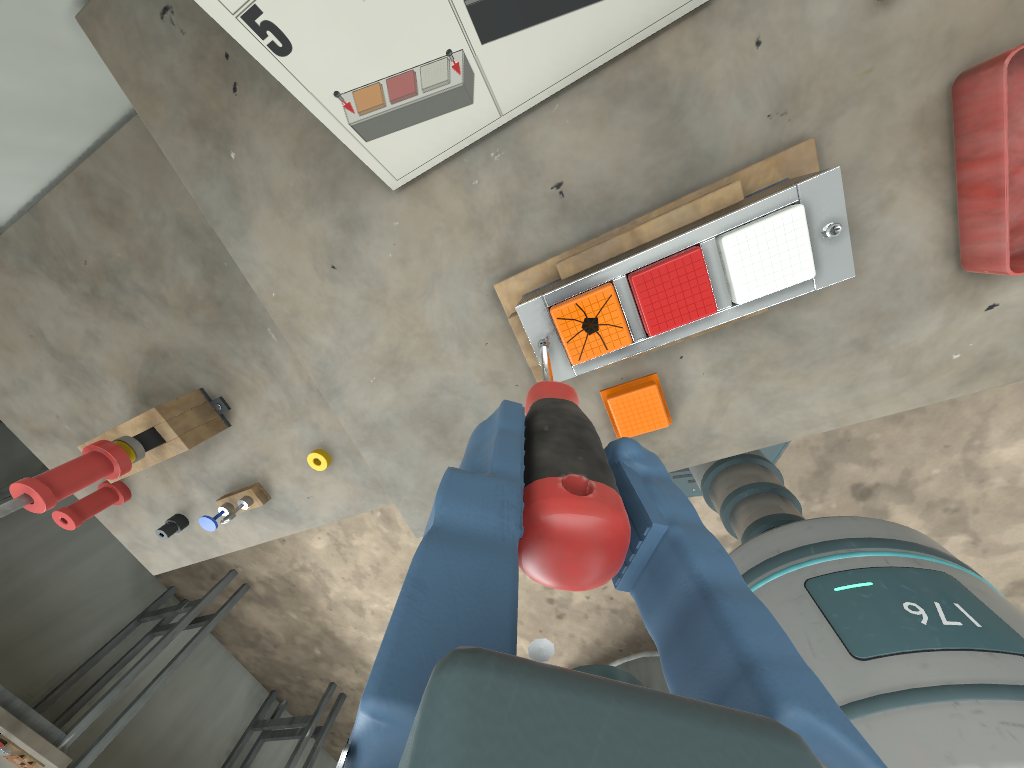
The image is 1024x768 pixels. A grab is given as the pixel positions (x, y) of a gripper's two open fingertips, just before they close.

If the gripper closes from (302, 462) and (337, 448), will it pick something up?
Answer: Yes

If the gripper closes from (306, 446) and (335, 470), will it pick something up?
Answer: Yes

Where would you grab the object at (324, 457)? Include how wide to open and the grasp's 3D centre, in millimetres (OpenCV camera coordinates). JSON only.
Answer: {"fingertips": [[308, 446], [334, 470]], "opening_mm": 56, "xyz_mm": [-305, 119, 577]}

